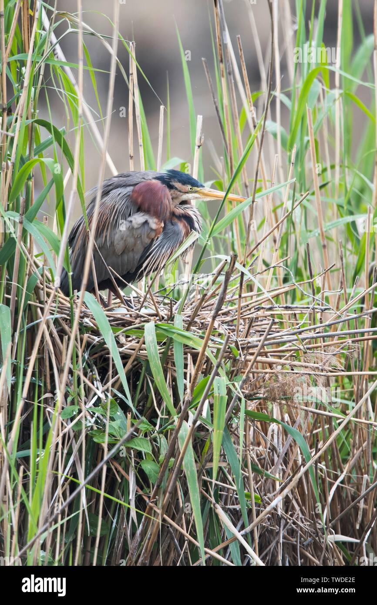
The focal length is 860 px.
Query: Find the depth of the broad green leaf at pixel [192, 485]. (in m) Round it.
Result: Approximately 1.9 m.
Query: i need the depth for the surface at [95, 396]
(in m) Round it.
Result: 2.1 m from the camera.
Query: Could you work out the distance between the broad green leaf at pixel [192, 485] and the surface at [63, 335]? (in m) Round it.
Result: ~0.5 m
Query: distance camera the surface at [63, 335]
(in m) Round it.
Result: Looks like 2.2 m.
